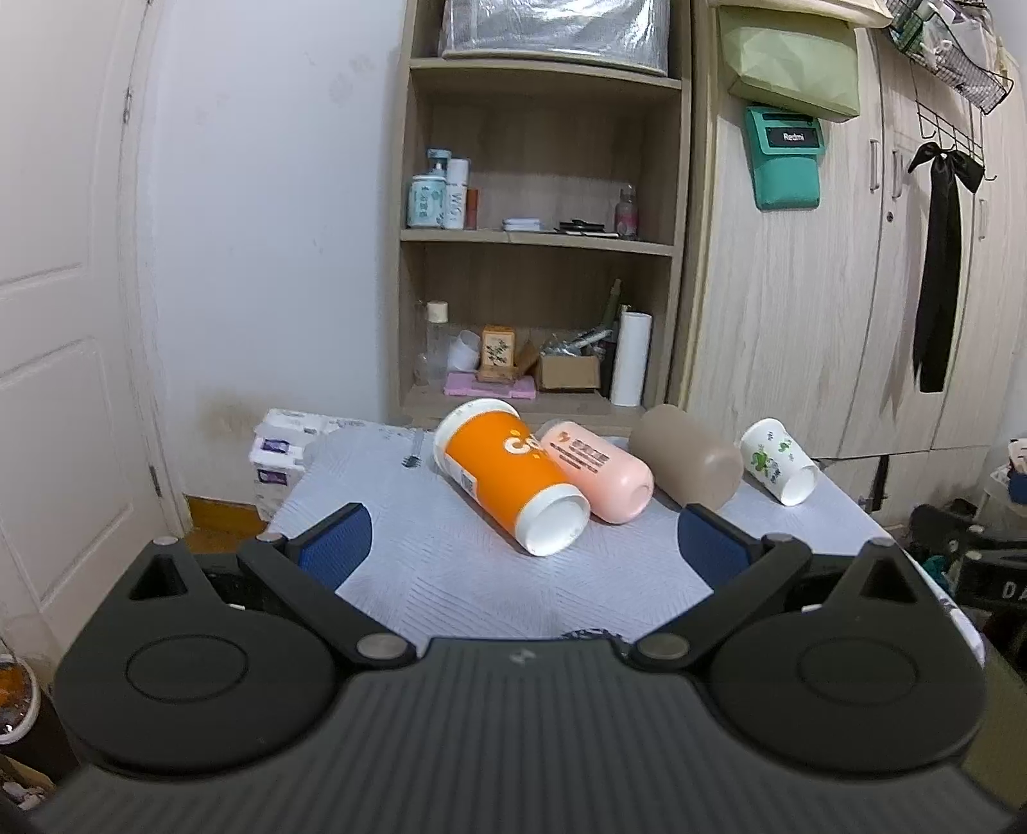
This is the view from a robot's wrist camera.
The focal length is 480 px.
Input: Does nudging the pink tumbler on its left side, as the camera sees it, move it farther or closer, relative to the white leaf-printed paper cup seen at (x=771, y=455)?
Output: closer
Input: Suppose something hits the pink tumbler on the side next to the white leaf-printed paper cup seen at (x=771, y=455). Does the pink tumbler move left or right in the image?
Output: left
